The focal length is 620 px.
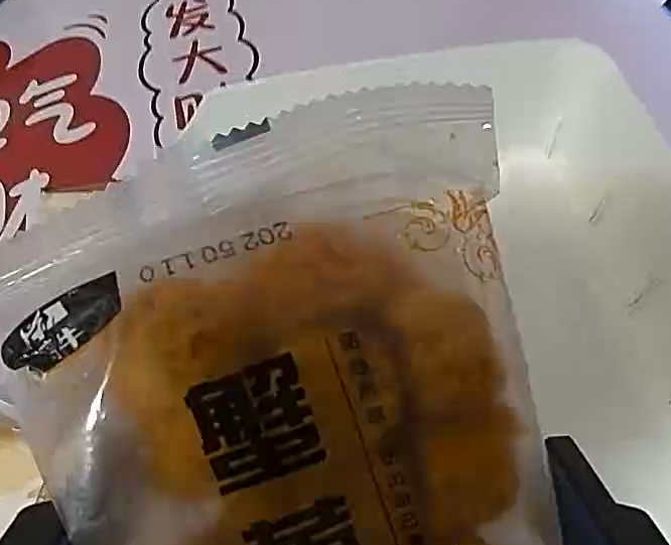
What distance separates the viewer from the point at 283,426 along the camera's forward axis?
0.276ft

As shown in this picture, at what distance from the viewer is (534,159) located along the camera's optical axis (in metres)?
0.360

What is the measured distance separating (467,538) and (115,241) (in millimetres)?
69

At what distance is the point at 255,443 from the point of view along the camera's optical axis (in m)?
0.083

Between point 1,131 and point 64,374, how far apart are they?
0.388 meters

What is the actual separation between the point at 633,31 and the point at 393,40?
7.90 inches

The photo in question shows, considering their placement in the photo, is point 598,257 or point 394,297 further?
point 598,257

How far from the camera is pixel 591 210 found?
0.337 m

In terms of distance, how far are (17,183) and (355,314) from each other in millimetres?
357

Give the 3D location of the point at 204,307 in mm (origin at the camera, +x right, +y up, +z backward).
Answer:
(-18, -5, -85)

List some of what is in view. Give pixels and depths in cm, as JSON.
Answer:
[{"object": "white bin", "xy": [654, 247], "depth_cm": 28.4}, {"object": "brown snack bag", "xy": [321, 428], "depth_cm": 8.5}, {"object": "pink table", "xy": [392, 5], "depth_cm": 44.5}]

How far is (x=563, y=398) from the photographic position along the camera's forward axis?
288 mm

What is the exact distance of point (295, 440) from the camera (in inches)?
3.31

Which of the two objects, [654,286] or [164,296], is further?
[654,286]

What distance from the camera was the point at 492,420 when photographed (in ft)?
0.296

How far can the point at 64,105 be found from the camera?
403mm

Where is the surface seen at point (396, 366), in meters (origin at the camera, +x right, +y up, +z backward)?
(0.009, -0.013, -0.087)

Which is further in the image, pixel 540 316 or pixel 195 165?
pixel 540 316
